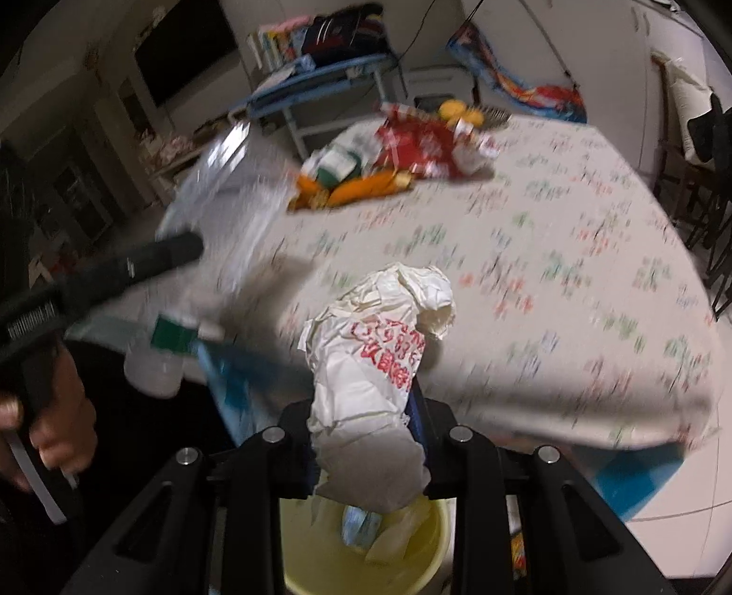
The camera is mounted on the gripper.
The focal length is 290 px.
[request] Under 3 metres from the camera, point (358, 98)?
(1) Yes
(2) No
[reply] 1
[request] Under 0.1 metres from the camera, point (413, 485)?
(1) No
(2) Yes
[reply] 2
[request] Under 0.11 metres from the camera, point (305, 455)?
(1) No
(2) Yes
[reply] 2
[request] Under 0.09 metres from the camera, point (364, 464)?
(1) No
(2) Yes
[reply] 2
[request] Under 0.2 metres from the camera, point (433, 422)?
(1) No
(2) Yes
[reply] 2
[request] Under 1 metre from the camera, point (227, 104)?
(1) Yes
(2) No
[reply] 2
